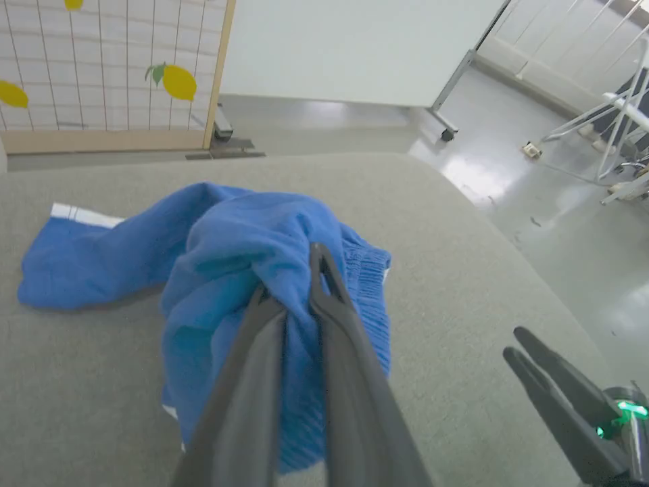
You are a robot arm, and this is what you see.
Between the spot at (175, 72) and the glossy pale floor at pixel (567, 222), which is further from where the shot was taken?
Looks like the glossy pale floor at pixel (567, 222).

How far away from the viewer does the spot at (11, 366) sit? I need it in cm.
I'd estimate 18.4 cm.

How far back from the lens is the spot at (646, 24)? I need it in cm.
I'd estimate 228.0 cm.

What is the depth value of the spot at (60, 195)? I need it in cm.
27.6 cm, roughly.

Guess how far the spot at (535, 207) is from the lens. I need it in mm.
Looks like 1576 mm.

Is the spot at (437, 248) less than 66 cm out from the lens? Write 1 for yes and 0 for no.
1

